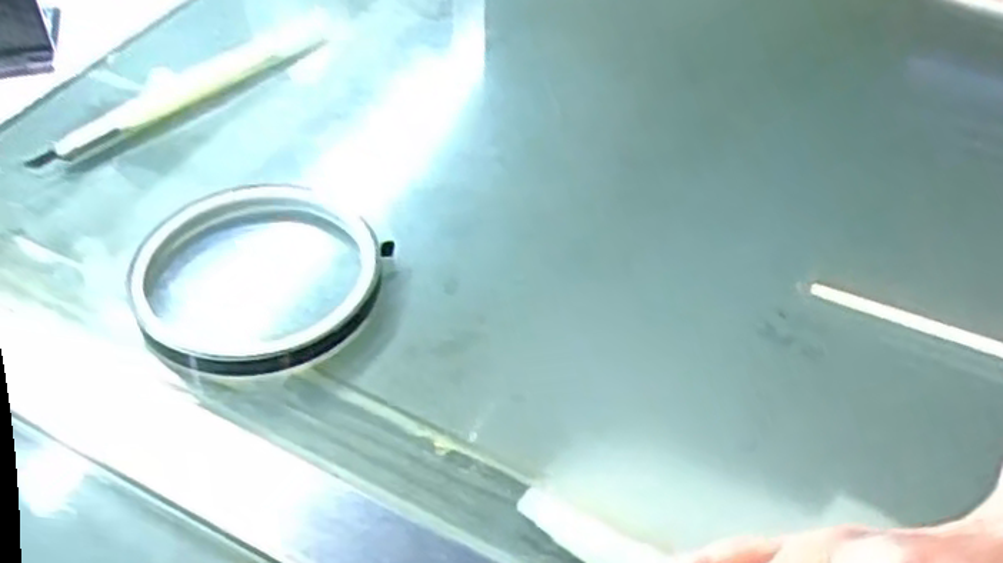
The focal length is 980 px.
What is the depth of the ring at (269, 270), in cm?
34.7
